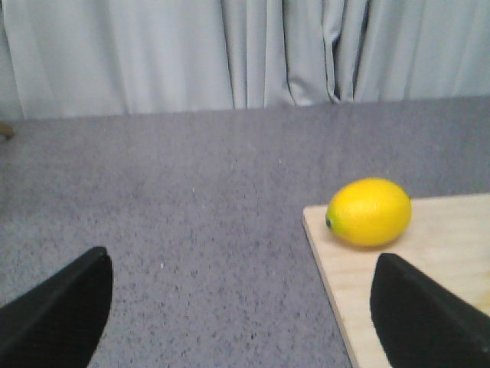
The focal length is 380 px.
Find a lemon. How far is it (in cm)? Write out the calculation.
Location: (370, 211)
Edge pixels: (327, 211), (410, 211)
Size in pixels = 410 - 327 = 83 px
Physical size: about 7.8 cm
Depth = focal length * physical size / size in pixels = 380 * 7.8 / 83 = 35.7 cm
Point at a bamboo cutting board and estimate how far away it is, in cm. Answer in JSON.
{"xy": [445, 241], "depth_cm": 39.0}
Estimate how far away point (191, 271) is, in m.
0.384
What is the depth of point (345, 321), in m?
0.315
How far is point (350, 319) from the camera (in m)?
0.317
